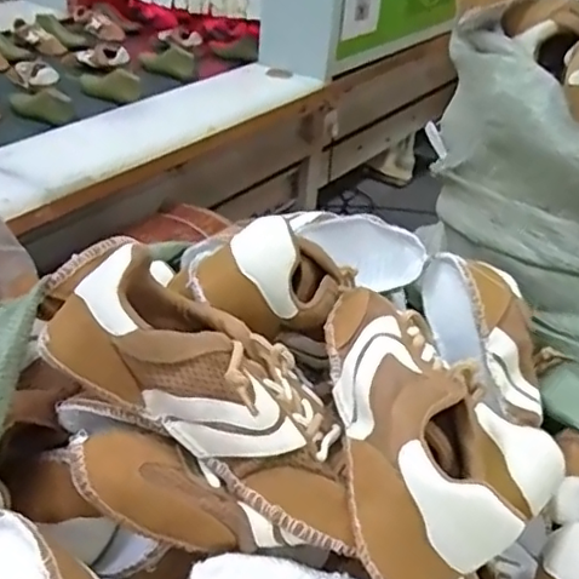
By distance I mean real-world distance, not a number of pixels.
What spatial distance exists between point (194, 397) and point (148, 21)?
2.454 metres

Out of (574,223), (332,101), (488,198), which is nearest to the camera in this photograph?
(574,223)

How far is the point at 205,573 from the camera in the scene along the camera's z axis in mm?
353

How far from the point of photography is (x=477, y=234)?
0.710m

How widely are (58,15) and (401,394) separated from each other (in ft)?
7.843

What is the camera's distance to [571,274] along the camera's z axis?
62.0cm

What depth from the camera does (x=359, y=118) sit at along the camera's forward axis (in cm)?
282.6

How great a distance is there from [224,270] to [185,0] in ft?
6.402

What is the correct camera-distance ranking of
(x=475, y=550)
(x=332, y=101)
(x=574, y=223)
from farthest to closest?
(x=332, y=101) → (x=574, y=223) → (x=475, y=550)

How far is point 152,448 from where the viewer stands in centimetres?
36.8

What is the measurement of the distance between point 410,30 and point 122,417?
2.300 meters

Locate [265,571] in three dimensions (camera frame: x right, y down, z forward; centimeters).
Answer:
(-1.3, 15.0, 36.8)

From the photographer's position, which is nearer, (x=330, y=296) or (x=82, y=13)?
(x=330, y=296)

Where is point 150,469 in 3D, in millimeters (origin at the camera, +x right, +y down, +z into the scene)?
(-72, 93, 356)

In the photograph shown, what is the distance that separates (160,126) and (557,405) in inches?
54.83

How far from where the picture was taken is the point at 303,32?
200.0cm

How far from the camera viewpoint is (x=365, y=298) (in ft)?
1.545

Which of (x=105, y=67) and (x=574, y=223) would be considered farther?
(x=105, y=67)

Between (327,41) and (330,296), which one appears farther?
(327,41)

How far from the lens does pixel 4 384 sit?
364mm

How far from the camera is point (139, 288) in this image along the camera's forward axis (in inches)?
15.69

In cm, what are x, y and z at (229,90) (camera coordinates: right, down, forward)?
(-16.5, -54.7, 191.4)

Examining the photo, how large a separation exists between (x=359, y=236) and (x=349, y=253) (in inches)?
0.67
